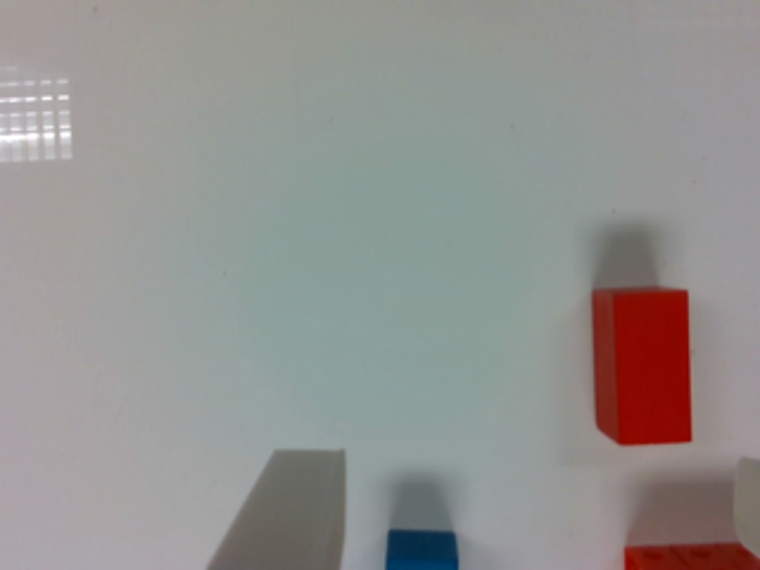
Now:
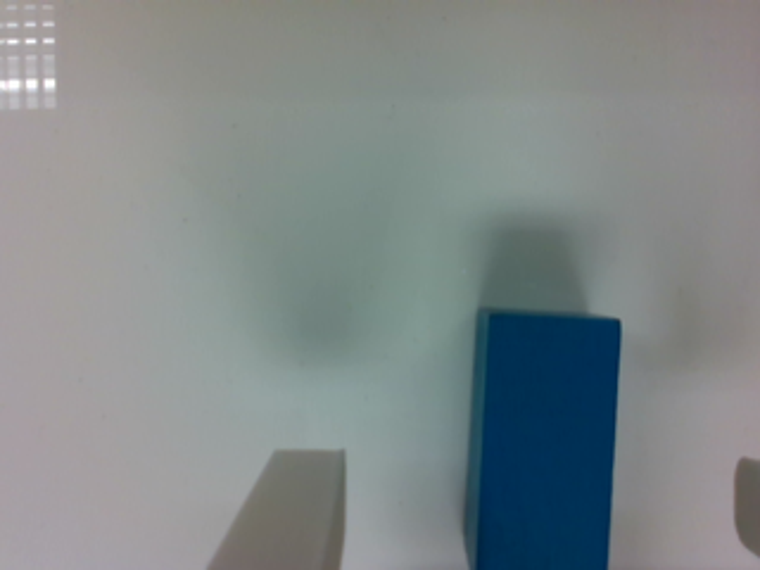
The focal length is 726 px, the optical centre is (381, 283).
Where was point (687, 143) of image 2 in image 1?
[508, 435]
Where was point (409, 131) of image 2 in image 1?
[345, 430]
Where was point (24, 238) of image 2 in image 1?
[119, 499]
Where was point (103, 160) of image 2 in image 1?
[164, 452]
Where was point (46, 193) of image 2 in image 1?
[131, 473]
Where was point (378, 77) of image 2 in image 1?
[325, 399]
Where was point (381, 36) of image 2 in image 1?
[326, 376]
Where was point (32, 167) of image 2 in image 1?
[122, 458]
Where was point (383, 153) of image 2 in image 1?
[329, 443]
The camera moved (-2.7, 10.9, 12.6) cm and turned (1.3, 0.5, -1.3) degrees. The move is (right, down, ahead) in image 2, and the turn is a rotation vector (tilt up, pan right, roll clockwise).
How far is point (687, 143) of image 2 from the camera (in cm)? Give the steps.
In image 1: (508, 435)
Lens distortion: small
With the camera's turn undone = (508, 435) rotated by (-1.3, -0.5, 1.3) degrees = (498, 455)
Disparity in y = 455 - 143 = 312 px
Pixels from centre = 455 - 283 = 172 px
Depth = (focal length * move down - pixels from centre * move ahead) / disparity = (726 * 10.9 - 172 * 12.6) / 312 = (7913.4 - 2167.2) / 312 = 5746.2 / 312 = 18.4 cm
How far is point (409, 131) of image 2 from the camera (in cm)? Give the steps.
In image 1: (345, 430)
Lens distortion: small
With the camera's turn undone = (345, 430) rotated by (-1.3, -0.5, 1.3) degrees = (335, 446)
Disparity in y = 446 - 131 = 315 px
Pixels from centre = 446 - 283 = 163 px
Depth = (focal length * move down - pixels from centre * move ahead) / disparity = (726 * 10.9 - 163 * 12.6) / 315 = (7913.4 - 2053.8) / 315 = 5859.6 / 315 = 18.6 cm
